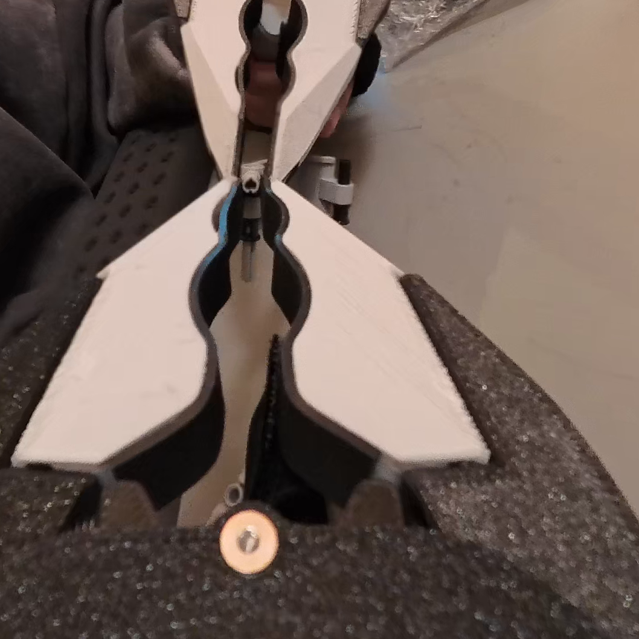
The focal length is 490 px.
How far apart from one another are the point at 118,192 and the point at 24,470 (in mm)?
294

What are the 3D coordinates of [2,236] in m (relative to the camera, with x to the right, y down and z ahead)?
(-0.219, -0.058, 0.303)

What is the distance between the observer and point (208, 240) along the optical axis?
0.101m

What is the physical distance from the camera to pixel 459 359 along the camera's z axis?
8.4 centimetres

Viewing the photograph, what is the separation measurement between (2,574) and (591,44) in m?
0.268

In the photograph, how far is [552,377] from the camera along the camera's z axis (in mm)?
165

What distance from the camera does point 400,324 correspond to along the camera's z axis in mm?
88

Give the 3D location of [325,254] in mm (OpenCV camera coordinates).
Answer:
(0, -14, 100)

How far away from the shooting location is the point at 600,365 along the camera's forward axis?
16.0cm

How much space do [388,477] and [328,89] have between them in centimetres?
13.3

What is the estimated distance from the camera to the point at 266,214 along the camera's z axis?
0.394ft

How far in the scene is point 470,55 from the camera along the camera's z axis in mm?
248

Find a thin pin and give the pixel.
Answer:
(246, 253)

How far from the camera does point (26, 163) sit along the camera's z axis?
11.96 inches
